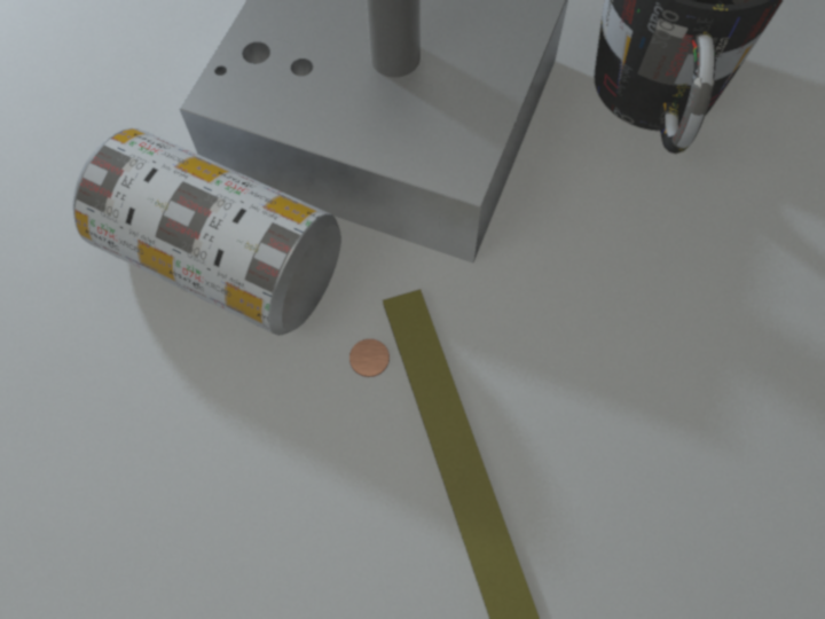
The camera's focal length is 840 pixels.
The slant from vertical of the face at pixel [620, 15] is 4°.
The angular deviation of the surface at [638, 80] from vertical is 5°.
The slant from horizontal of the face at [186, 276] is 72°.
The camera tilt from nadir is 24°.
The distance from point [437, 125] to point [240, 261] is 12 cm.
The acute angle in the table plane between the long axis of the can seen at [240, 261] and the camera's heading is 62°.
